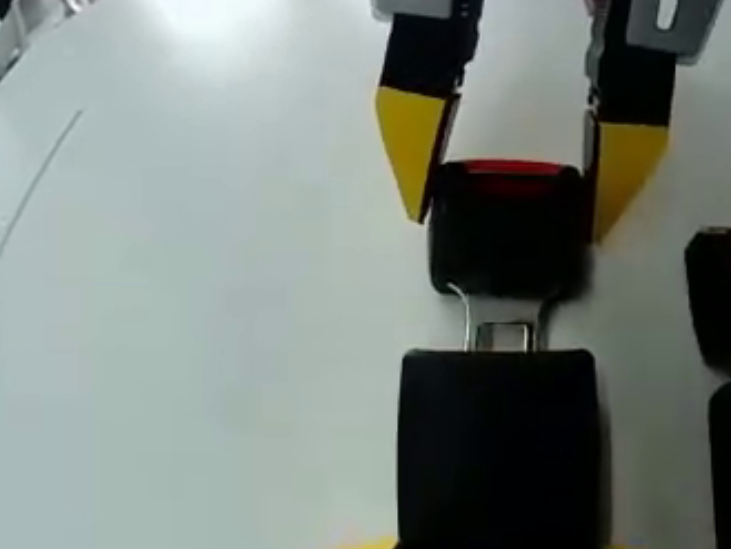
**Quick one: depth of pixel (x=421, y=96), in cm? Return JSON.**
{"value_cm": 12.7}

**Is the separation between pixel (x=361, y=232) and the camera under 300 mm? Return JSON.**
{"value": true}

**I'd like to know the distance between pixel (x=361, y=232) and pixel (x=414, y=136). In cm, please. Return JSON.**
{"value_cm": 4.9}

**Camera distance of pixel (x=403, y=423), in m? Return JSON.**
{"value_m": 0.105}

